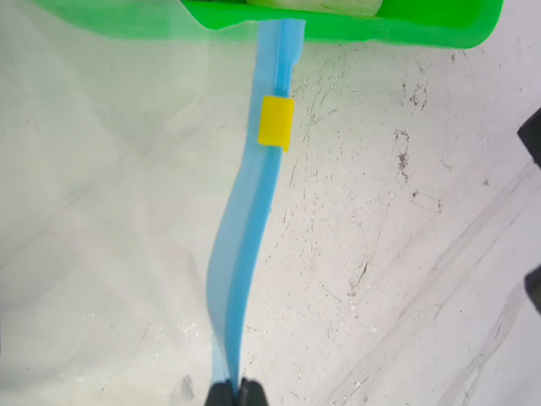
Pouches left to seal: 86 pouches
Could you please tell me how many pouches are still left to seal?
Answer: 86 pouches
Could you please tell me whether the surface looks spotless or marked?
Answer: Marked and scuffed
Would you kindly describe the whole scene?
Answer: A clear plastic sheet or pouch with a blue strip and a small yellow piece on it is seen over a pale, scuffed surface. A bright green container holding something pale is partly visible at the top. Dark gripper parts appear at the bottom, and black shapes show at the right edge.
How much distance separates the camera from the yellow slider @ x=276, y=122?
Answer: 0.099 metres.
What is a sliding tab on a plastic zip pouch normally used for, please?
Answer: Opening and closing the pouch
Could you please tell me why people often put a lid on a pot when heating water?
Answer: A lid traps heat so the water boils sooner.
